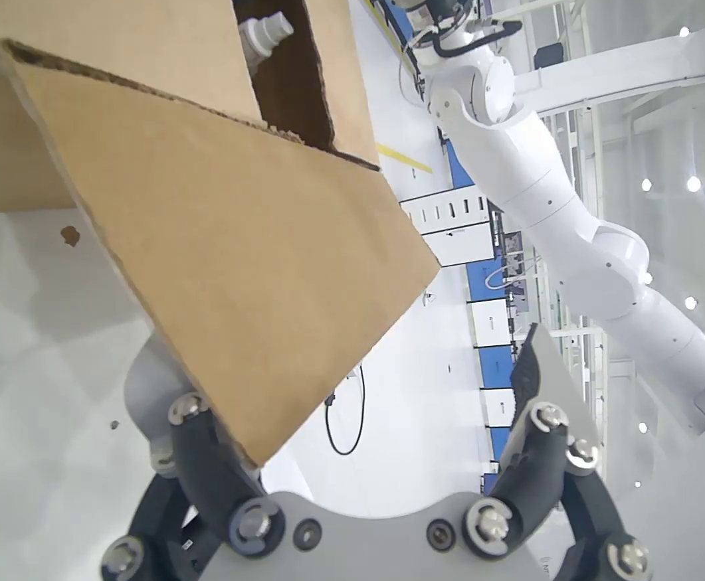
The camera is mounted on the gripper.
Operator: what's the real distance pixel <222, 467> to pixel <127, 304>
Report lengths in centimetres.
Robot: Best guess: 24.2 centimetres.
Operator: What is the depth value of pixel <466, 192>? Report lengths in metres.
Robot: The camera is 2.868 metres from pixel <466, 192>.
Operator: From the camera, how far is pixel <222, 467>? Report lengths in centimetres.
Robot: 6.9 centimetres, roughly.
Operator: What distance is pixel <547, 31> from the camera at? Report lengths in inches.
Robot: About 182.5 inches.
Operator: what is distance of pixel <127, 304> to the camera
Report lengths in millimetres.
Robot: 257 millimetres or so.
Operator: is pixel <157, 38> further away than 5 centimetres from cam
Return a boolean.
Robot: true
